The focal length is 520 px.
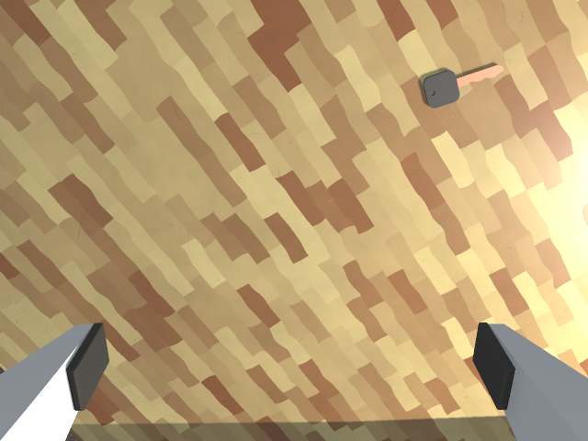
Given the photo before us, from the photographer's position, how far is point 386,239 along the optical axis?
42.4 cm

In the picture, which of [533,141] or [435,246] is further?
[435,246]

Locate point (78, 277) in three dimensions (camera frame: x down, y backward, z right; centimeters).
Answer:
(4.9, -44.3, -18.5)

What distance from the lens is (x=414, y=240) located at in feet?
1.392

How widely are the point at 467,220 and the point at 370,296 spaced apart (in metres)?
0.103

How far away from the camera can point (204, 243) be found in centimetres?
42.8

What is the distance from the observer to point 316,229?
422 millimetres

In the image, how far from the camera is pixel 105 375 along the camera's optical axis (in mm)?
483

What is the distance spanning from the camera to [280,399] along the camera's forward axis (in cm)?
49.1

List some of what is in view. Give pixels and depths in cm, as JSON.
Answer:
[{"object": "key", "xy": [451, 84], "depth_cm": 37.2}]

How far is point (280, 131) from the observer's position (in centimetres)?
39.1

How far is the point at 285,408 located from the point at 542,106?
0.347m

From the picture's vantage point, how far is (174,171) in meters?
0.404

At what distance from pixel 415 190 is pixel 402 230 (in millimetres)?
35

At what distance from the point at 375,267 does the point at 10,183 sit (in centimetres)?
30.3

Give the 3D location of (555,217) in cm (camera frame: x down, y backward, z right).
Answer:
(-0.3, -41.4, 21.0)

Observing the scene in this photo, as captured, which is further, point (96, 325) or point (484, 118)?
point (484, 118)

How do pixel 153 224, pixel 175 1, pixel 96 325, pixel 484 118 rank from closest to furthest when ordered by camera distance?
pixel 96 325 → pixel 175 1 → pixel 484 118 → pixel 153 224
